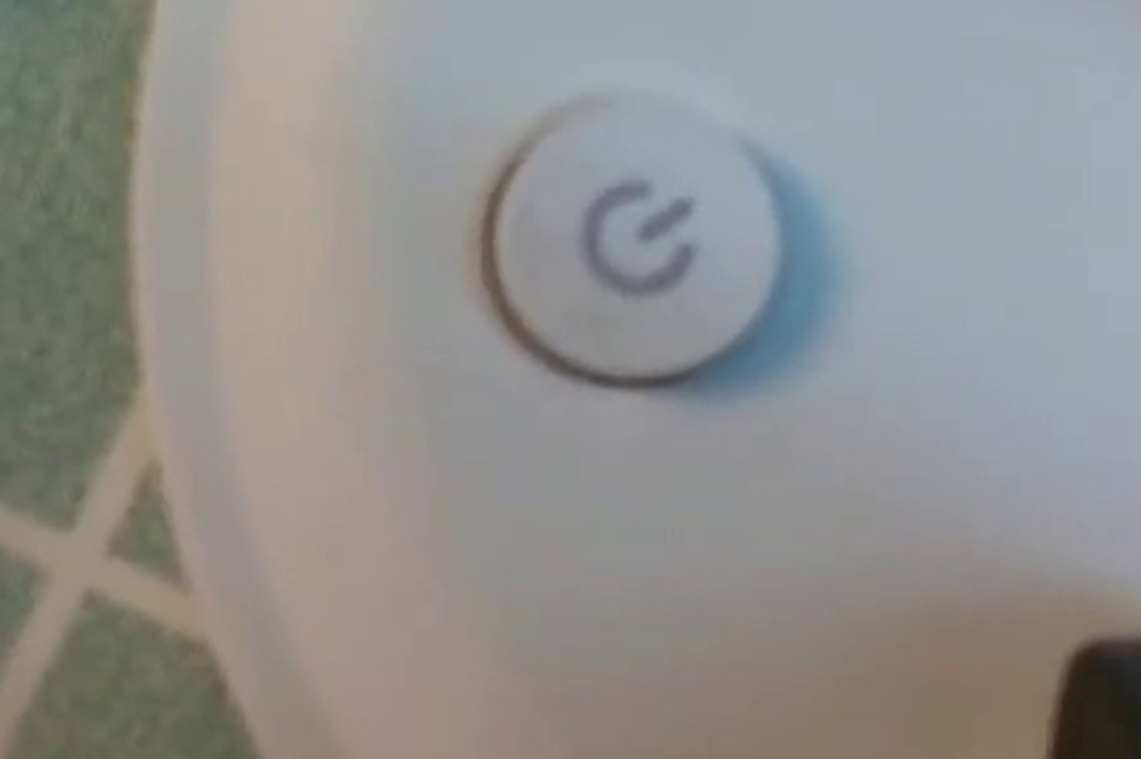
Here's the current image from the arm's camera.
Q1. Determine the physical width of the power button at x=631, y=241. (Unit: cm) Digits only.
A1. 1.5

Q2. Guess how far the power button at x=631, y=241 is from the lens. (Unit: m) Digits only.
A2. 0.126

